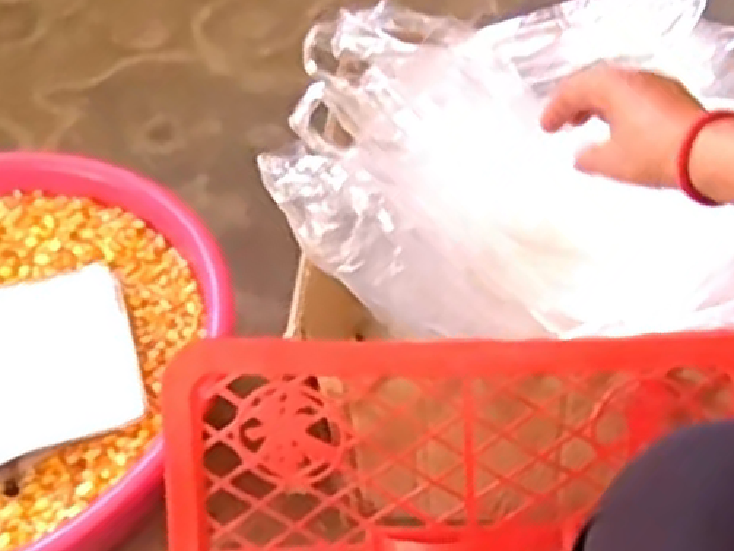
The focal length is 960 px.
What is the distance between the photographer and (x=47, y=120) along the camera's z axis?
1058 millimetres

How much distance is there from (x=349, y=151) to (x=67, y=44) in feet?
1.928

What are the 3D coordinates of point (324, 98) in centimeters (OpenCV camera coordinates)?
(-2.6, -11.7, 65.1)

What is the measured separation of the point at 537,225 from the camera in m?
0.668

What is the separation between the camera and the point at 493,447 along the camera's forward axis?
0.585m

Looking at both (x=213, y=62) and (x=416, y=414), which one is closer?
(x=416, y=414)

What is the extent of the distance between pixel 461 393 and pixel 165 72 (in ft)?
2.129

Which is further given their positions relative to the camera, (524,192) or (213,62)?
(213,62)

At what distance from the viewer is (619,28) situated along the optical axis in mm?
706

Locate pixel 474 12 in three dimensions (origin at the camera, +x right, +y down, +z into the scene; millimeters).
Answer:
(130, -317, 1144)

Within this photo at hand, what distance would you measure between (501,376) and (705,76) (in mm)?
286

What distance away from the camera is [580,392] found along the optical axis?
1.892 feet

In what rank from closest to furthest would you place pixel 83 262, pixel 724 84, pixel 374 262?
pixel 374 262
pixel 724 84
pixel 83 262

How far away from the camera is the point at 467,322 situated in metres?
0.607

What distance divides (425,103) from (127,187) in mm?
260

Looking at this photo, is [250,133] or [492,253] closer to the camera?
[492,253]

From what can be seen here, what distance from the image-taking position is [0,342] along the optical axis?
0.727 meters

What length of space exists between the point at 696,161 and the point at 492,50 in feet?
0.991

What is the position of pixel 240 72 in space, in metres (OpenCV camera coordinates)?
(-0.134, -0.223, 1.093)

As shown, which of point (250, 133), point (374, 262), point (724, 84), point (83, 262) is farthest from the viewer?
point (250, 133)

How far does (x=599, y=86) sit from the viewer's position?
0.516 m

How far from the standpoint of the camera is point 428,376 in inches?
22.83
